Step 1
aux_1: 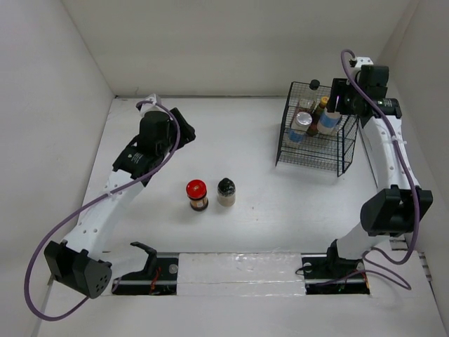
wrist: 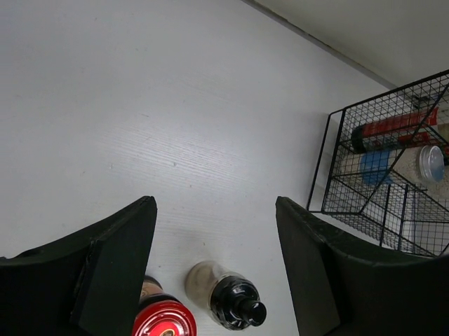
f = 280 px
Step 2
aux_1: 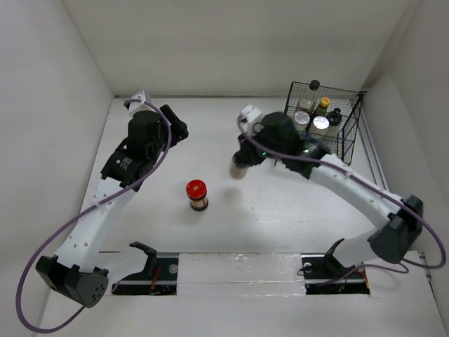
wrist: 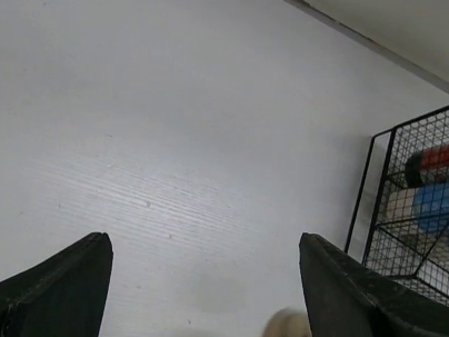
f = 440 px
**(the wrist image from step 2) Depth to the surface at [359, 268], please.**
4.2 inches.

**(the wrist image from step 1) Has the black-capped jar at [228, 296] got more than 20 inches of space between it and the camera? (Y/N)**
N.

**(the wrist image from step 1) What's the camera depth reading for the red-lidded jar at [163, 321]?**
9.6 inches.

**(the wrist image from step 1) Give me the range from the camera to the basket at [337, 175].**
20.3 inches.

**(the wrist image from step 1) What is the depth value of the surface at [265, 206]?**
18.8 inches.

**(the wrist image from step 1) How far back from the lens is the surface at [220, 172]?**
17.4 inches.

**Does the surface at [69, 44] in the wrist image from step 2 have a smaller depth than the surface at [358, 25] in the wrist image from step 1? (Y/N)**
Y.

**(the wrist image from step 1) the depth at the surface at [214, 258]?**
16.6 inches.

